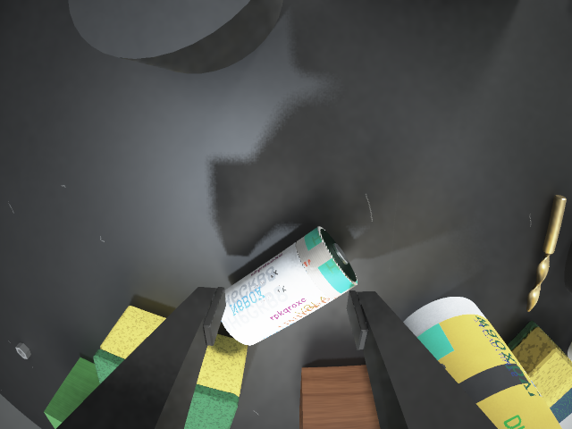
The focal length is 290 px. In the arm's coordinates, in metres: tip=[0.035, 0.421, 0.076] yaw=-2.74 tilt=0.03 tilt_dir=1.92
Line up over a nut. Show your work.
Nut: at (23, 350)
Spot straight below the gripper: (286, 295)
Gap right in the image: about -0.217 m
Gap up in the image: about -0.104 m
Image right, in the arm's axes = (cos(yaw), sin(yaw)) = (cos(-2.74), sin(-2.74)) = (-0.920, -0.391)
Image up, in the arm's axes = (-sin(yaw), cos(yaw)) = (0.391, -0.920)
Move = gap right * image right + gap up * image up = -0.217 * (-0.920, -0.391) + (-0.104) * (0.391, -0.920) = (0.159, 0.181) m
New position = tip + move = (0.035, 0.421) + (0.159, 0.181) = (0.194, 0.602) m
Length of the move = sqrt(0.159^2 + 0.181^2) = 0.241 m
Lined up before moving (within 0.02 m)? 0.241 >= 0.02, so no
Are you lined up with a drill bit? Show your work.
Drill bit: at (548, 248)
Spot straight below the gripper: (286, 295)
Gap right in the image: about 0.140 m
Gap up in the image: about 0.007 m
Image right, in the arm's axes = (cos(yaw), sin(yaw)) = (cos(-2.74), sin(-2.74)) = (-0.920, -0.391)
Image up, in the arm's axes = (-sin(yaw), cos(yaw)) = (0.391, -0.920)
Move = gap right * image right + gap up * image up = 0.140 * (-0.920, -0.391) + 0.007 * (0.391, -0.920) = (-0.126, -0.061) m
New position = tip + move = (0.035, 0.421) + (-0.126, -0.061) = (-0.091, 0.360) m
Length of the move = sqrt((-0.126)^2 + (-0.061)^2) = 0.140 m
Lined up (within 0.02 m)? 0.140 >= 0.02, so no
